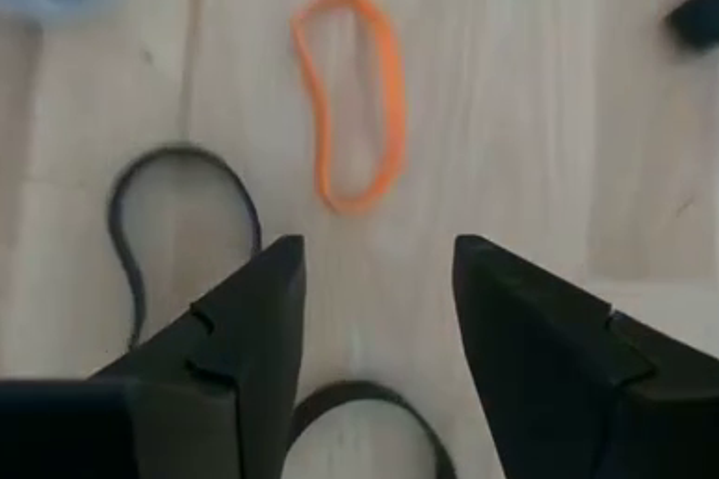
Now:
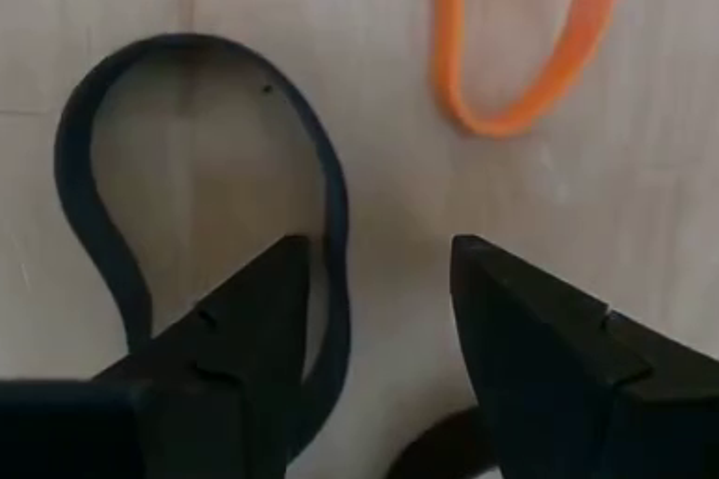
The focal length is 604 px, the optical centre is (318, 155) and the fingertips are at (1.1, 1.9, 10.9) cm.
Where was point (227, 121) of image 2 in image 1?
[201, 199]
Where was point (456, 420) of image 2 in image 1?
[330, 388]
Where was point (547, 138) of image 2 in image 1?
[380, 218]
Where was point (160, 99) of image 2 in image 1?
[165, 184]
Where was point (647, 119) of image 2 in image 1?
[439, 209]
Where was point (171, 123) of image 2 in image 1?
[170, 198]
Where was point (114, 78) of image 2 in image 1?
[141, 166]
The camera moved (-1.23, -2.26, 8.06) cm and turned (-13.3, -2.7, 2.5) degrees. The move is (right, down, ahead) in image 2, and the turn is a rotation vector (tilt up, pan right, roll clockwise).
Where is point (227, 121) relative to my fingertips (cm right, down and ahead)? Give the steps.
Same point in image 1: (201, 199)
Lens distortion: small
With the camera's turn undone = (201, 199) rotated by (13.3, 2.7, -2.5) degrees = (228, 63)
Parallax in y = 63 - 121 = -58 px
Pixels from centre = 63 - 155 = -92 px
Depth = (focal length * move down - pixels from centre * move ahead) / parallax = (604 * (-2.26) - (-92) * 8.06) / (-58) = (-1365.04 - (-741.52)) / (-58) = -623.52 / (-58) = 10.8 cm
Right of the camera = (x - centre x) * depth / focal length = (227 - 318) * 10.8 / 604 = -1.6 cm
Down from the camera = (y - centre y) * depth / focal length = (121 - 155) * 10.8 / 604 = -0.6 cm
Offset = (right, down, depth) - fingertips = (-1.6, -0.6, 10.8) - (1.1, 1.9, 10.9) = (-2.7, -2.5, -0.1) cm
Between the fingers? no
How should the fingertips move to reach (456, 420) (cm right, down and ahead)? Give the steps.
Same point in image 1: (330, 388)
Lens distortion: small
With the camera's turn undone = (330, 388) rotated by (13.3, 2.7, -2.5) degrees = (364, 237)
Parallax in y = 237 - 420 = -183 px
Pixels from centre = 237 - 155 = 82 px
Depth = (focal length * move down - pixels from centre * move ahead) / parallax = (604 * (-2.26) - 82 * 8.06) / (-183) = (-1365.04 - 660.92) / (-183) = -2025.96 / (-183) = 11.1 cm
Right of the camera = (x - centre x) * depth / focal length = (456 - 318) * 11.1 / 604 = 2.5 cm
Down from the camera = (y - centre y) * depth / focal length = (420 - 155) * 11.1 / 604 = 4.9 cm
Offset = (right, down, depth) - fingertips = (2.5, 4.9, 11.1) - (1.1, 1.9, 10.9) = (1.4, 3.0, 0.2) cm
Between the fingers? no
